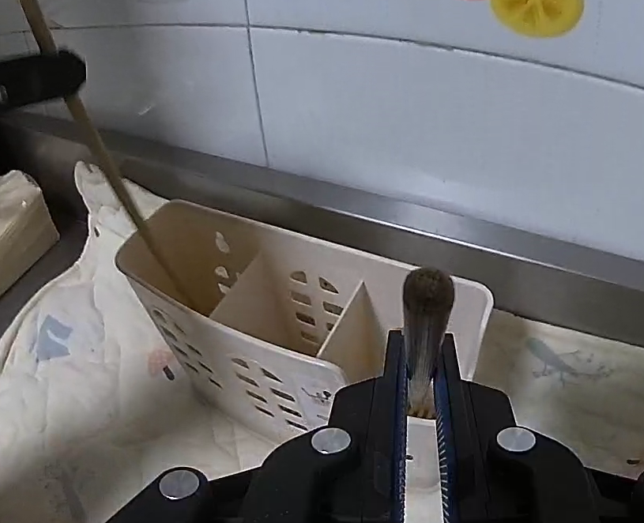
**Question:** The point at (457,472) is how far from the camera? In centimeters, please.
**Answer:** 7.0

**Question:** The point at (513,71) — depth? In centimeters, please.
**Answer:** 22.1

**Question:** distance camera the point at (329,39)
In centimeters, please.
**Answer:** 26.2

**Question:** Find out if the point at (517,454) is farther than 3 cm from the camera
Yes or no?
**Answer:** Yes.

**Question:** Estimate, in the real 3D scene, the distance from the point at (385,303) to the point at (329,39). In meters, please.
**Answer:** 0.154

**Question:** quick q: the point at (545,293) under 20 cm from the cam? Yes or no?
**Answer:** No.

